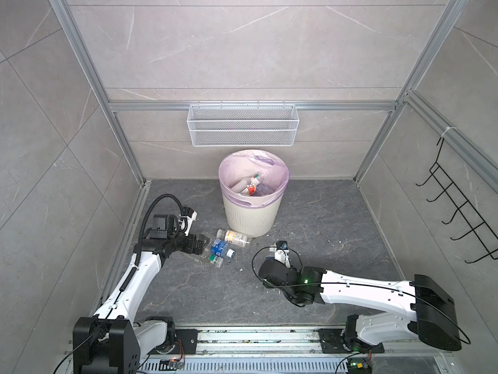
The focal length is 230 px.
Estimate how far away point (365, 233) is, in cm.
102.7
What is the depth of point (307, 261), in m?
0.934
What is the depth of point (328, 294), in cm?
51.8
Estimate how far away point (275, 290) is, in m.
0.861
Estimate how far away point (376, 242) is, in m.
0.997
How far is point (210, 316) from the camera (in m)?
0.803
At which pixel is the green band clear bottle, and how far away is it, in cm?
(218, 261), 88.6 cm
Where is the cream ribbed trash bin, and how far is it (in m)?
(260, 222), 0.900 m
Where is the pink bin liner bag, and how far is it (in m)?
(248, 178), 0.979 m
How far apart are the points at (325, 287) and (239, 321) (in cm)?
40.4
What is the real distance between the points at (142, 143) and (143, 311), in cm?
74.2
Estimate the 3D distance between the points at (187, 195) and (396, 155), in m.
0.973
